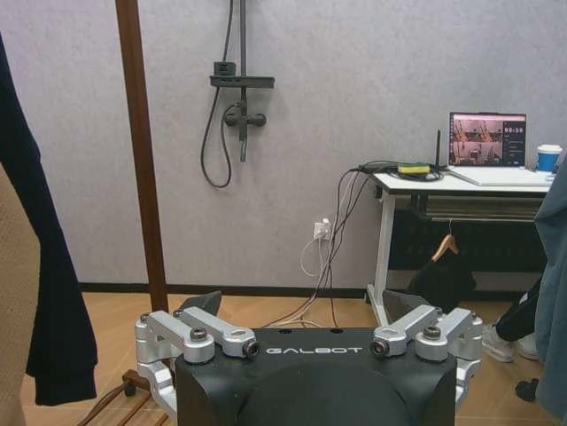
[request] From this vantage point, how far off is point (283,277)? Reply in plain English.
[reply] The depth of point (283,277) is 1.90 meters.
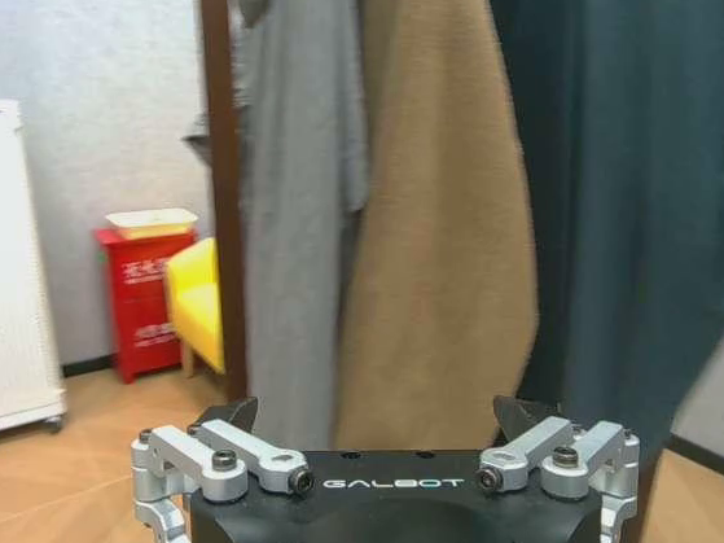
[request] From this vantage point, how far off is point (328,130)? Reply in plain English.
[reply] The depth of point (328,130) is 0.35 meters.
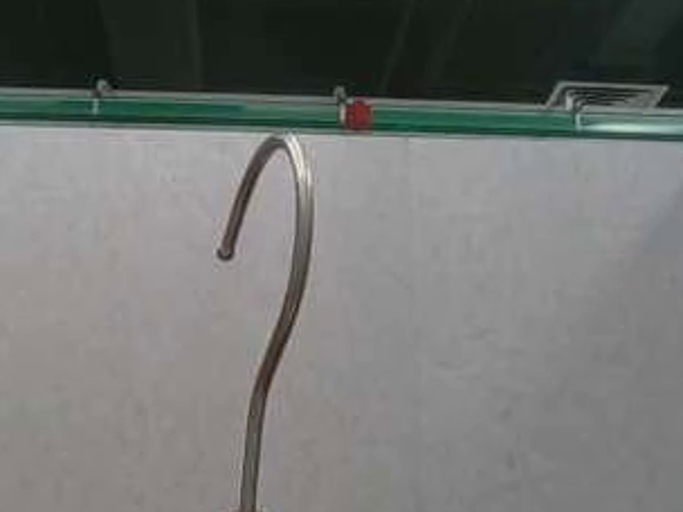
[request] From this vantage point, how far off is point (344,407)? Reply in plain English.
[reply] The depth of point (344,407) is 1.63 meters.
